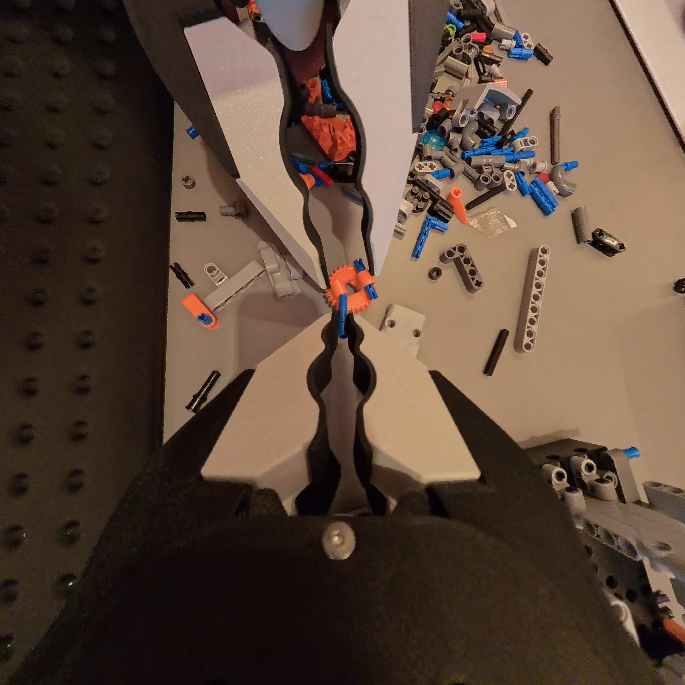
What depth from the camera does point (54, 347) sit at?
0.139 meters

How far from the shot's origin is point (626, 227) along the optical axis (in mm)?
200

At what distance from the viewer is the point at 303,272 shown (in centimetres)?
16.9

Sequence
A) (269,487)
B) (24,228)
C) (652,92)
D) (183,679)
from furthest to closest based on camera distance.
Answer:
(652,92)
(24,228)
(269,487)
(183,679)

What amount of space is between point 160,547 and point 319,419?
4.0 cm

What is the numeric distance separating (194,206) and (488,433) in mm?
196

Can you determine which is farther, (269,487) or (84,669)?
(269,487)

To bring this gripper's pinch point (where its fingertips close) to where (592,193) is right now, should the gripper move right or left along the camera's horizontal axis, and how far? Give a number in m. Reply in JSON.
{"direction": "right", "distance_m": 0.175}

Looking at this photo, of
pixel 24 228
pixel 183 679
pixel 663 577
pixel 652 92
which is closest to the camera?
pixel 183 679

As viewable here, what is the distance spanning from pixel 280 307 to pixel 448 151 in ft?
0.502

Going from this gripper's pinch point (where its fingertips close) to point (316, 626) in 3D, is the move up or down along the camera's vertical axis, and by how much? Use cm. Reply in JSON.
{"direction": "down", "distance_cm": 5.5}

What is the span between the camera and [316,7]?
0.326 ft

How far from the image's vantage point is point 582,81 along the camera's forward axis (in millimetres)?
215

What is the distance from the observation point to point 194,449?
0.069 meters

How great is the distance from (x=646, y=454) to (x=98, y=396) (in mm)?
310

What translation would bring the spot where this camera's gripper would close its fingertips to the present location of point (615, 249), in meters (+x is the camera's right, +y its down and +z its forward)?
(0.178, -0.046, 0.035)

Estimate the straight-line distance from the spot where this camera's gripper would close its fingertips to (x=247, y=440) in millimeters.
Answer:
94

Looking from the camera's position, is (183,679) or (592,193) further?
(592,193)

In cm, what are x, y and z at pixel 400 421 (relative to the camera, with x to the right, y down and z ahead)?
(1.6, 2.1, 7.6)

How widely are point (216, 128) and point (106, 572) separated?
12.7 centimetres

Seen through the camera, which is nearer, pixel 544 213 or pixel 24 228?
pixel 24 228

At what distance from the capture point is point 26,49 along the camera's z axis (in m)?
0.159

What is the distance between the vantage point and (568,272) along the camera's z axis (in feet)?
0.627

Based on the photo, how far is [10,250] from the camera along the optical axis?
0.469 ft

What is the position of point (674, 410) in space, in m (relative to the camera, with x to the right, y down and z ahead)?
(0.212, 0.043, 0.183)

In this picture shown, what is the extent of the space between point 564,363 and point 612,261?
82mm

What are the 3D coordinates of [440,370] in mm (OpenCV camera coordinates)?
(59, 17, 175)
